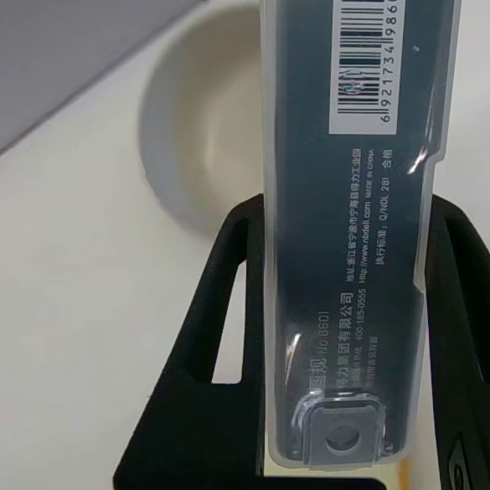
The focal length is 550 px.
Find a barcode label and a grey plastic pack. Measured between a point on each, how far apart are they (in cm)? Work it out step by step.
Barcode label: at (366, 35), depth ~ 10.4 cm
Grey plastic pack: at (351, 209), depth ~ 11.6 cm
Difference in the image plane ~ 3.3 cm
Depth difference = 11.6 - 10.4 = 1.2 cm
Total distance = sqrt(difference in the image plane**2 + depth difference**2) = sqrt(3.3**2 + 1.2**2) = 3.5 cm
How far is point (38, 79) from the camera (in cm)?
33.4
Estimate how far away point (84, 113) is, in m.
0.381
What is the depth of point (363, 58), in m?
0.105
